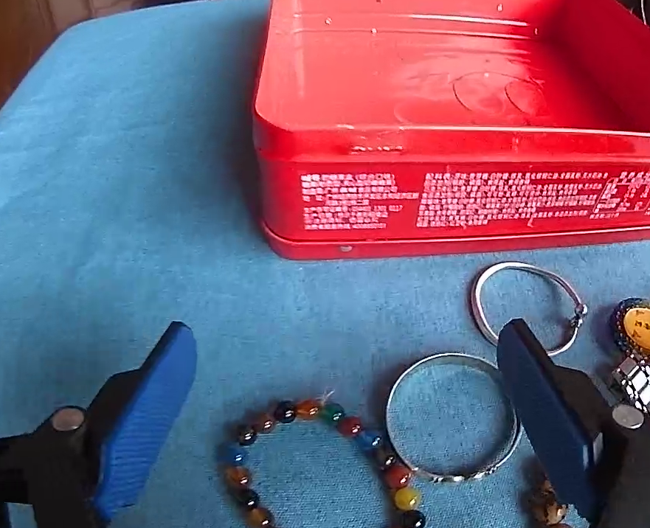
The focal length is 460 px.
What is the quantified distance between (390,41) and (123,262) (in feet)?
0.840

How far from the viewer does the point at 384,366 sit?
16.5 centimetres

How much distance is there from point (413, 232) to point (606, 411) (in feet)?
0.391

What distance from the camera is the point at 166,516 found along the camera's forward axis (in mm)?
130

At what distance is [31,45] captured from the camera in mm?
1603

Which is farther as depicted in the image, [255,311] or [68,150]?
[68,150]

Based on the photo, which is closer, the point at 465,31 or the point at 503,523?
the point at 503,523

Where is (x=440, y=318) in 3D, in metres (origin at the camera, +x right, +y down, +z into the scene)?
(0.045, 0.023, 0.176)

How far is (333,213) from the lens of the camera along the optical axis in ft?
0.561

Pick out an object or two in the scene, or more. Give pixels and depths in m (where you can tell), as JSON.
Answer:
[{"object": "blue cloth table", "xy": [89, 158], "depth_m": 0.237}, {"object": "multicolored bead bracelet", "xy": [322, 494]}, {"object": "silver bangle", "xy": [454, 420]}, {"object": "red tin", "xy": [495, 114]}]

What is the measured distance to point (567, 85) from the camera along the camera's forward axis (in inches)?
11.37

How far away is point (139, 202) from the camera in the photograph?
215 mm

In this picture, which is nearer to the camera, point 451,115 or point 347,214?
point 347,214

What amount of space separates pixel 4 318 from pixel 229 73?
0.215 metres

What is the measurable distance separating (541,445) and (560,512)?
69 millimetres

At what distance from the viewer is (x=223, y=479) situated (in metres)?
0.139

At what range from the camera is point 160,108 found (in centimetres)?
26.6

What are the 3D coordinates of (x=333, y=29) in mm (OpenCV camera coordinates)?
(6, -185, 327)
